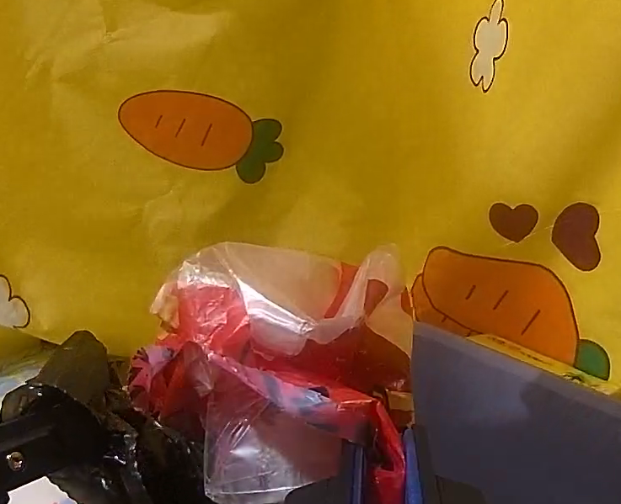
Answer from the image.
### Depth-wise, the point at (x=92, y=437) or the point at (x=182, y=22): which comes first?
the point at (x=92, y=437)

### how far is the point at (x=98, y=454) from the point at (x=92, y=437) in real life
Around 0.007 meters, point to point.

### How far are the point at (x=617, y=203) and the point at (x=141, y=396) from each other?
Around 0.305 meters.

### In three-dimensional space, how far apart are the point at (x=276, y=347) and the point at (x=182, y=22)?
I'd say 0.448 meters.

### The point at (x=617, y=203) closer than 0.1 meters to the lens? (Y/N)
N.

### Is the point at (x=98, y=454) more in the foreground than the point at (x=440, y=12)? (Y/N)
Y.

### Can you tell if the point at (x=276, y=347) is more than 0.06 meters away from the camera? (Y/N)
Y.

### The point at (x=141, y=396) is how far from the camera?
Roughly 0.148 meters from the viewpoint.

